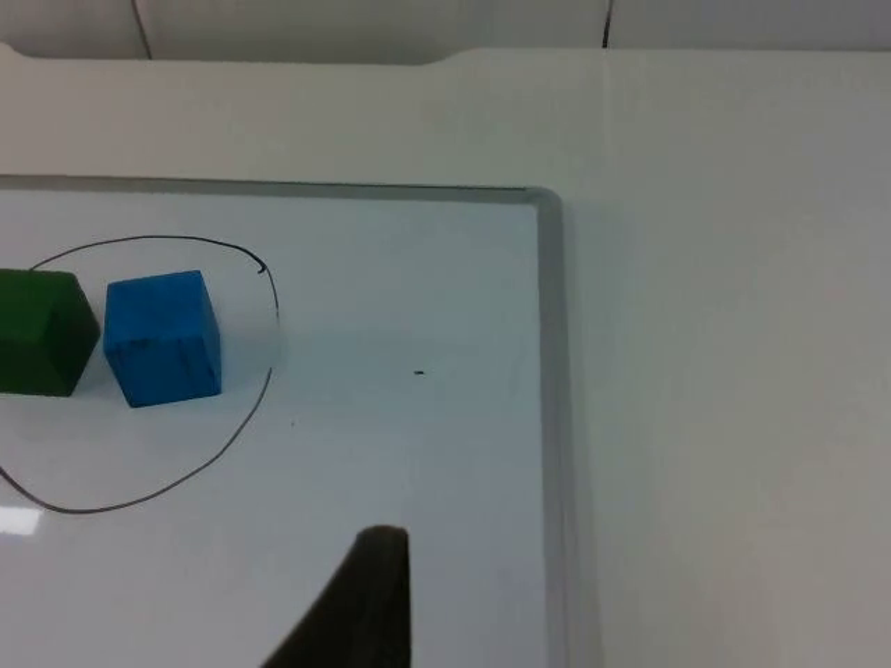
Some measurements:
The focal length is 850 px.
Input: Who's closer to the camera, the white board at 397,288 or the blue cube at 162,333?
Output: blue cube
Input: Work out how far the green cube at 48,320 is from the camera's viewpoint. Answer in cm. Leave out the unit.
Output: 44.3
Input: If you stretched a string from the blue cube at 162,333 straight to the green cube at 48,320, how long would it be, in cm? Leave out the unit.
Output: 6.4
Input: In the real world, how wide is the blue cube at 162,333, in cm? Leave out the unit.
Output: 6.1
